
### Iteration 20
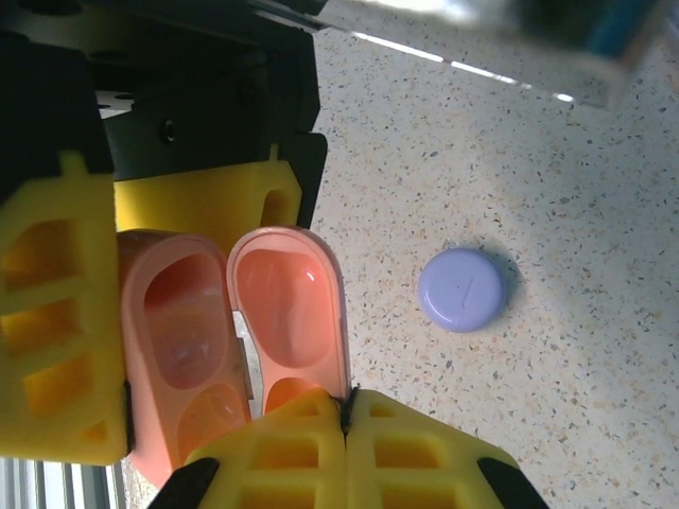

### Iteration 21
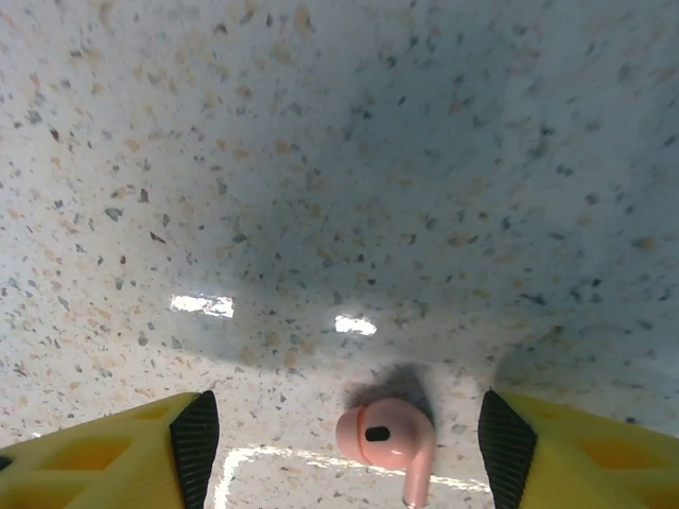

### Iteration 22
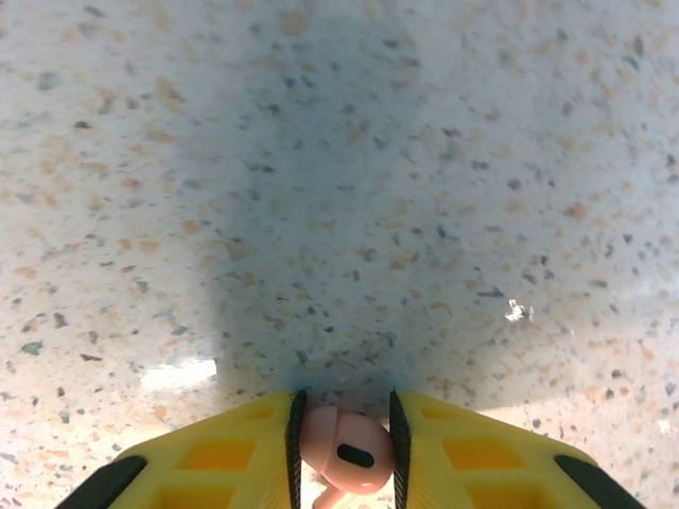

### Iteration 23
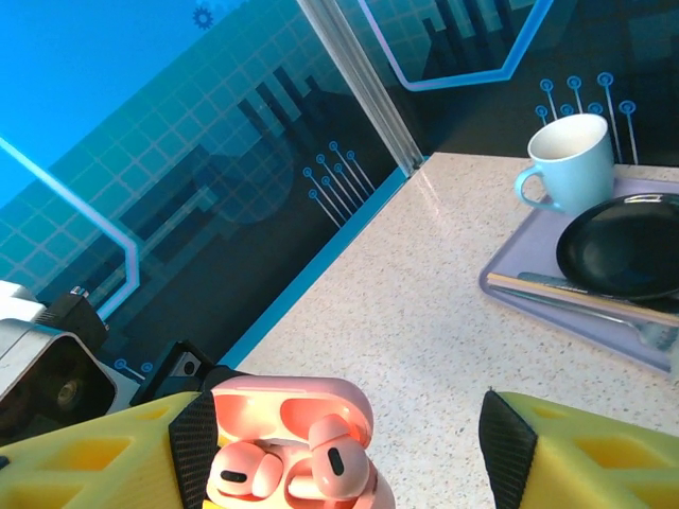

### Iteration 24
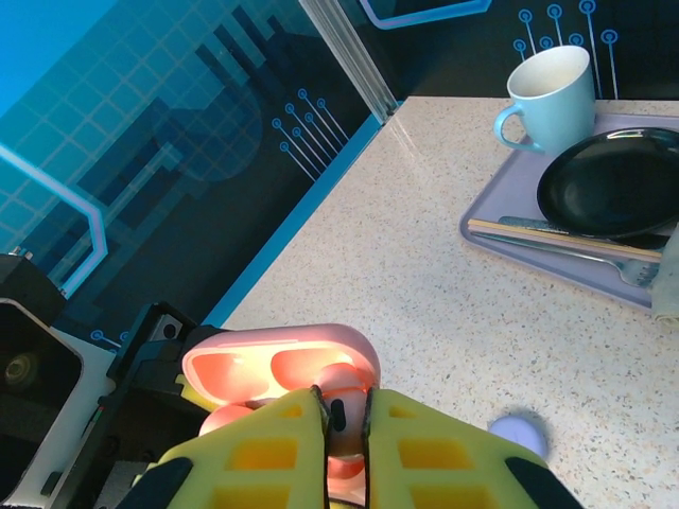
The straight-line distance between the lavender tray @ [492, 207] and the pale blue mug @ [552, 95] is 5.5 inches.
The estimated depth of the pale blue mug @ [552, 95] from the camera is 17.0 inches.
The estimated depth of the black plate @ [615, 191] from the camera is 16.9 inches.
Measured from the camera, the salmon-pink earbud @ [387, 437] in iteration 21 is 3.6 inches away.
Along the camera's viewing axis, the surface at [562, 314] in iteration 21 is 3.4 inches out.
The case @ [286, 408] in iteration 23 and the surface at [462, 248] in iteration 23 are 20.3 inches apart.
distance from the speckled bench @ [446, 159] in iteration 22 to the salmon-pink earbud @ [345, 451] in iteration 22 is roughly 2.4 inches
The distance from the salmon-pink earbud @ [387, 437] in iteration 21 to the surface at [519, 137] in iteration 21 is 2.6 inches.
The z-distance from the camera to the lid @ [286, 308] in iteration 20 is 3.3 inches.
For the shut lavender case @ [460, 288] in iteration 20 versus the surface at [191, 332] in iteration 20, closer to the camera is the surface at [191, 332] in iteration 20.
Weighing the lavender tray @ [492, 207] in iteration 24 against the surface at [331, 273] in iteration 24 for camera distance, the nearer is the lavender tray @ [492, 207] in iteration 24.
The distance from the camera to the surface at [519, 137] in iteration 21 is 3.0 inches.
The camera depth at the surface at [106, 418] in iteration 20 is 2.9 inches.
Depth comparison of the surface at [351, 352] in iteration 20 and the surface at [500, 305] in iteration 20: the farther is the surface at [351, 352] in iteration 20.
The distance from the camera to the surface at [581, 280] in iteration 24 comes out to 16.1 inches.
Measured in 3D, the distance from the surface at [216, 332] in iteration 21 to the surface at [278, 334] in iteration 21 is 0.6 inches.
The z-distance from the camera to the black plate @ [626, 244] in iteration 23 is 17.6 inches.
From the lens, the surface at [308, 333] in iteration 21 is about 3.9 inches away.
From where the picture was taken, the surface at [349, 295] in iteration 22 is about 3.3 inches away.
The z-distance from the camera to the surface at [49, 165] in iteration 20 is 2.0 inches.
